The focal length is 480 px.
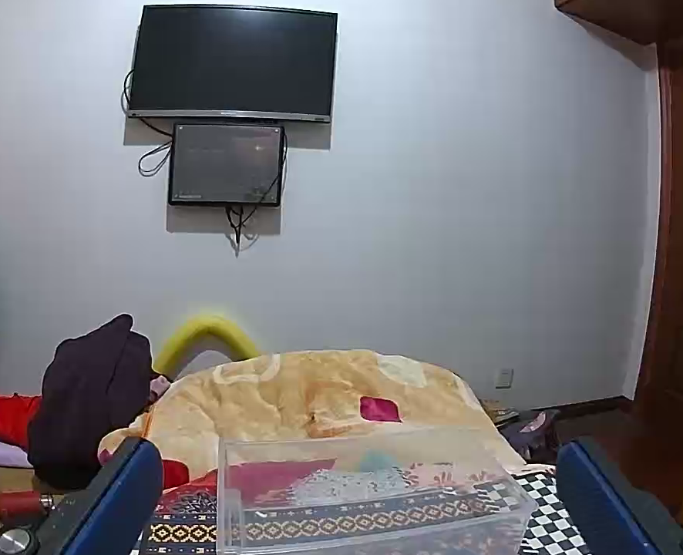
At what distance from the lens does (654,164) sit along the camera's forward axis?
2063mm

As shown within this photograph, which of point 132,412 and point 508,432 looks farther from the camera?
point 508,432

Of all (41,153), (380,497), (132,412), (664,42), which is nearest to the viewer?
(380,497)

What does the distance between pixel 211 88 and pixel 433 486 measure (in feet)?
4.869

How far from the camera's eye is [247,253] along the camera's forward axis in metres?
1.709

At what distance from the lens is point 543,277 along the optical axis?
2014 millimetres

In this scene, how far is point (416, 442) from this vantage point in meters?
0.474

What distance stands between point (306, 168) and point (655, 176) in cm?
182.0

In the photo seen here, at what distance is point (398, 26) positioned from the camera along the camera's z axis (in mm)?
1710

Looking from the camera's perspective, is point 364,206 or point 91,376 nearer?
point 91,376

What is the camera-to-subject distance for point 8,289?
4.911 ft

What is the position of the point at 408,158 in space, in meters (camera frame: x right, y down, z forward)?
(0.259, -0.466, 1.796)

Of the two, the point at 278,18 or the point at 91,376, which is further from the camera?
the point at 278,18

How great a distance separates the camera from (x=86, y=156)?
1.519 m

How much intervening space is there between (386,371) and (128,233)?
43.39 inches

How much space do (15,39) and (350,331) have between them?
1.830 metres

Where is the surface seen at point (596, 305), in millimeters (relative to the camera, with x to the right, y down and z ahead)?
(1268, 127, 2121)

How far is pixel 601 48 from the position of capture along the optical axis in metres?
1.947

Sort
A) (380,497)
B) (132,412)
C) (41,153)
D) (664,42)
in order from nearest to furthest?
(380,497)
(132,412)
(41,153)
(664,42)

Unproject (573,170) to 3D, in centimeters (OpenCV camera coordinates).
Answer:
(106.8, -51.0, 198.0)

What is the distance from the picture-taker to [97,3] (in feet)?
4.695

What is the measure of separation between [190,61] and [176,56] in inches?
2.21

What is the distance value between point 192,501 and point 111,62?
1.600 metres
